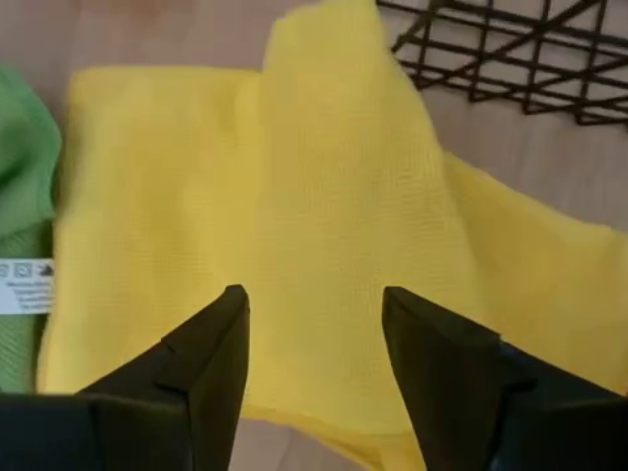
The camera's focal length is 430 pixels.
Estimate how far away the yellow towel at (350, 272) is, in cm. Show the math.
Real size ≈ 13.2 cm
Edges: (313, 435), (398, 66)
Apparent size = √((398 - 313)² + (435 - 66)²) = 379 px
Depth = focal length · real size / apparent size = 430 · 13.2 / 379 = 15.0 cm
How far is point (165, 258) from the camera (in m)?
0.168
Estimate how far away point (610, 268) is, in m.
0.166
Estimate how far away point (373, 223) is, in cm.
13.8
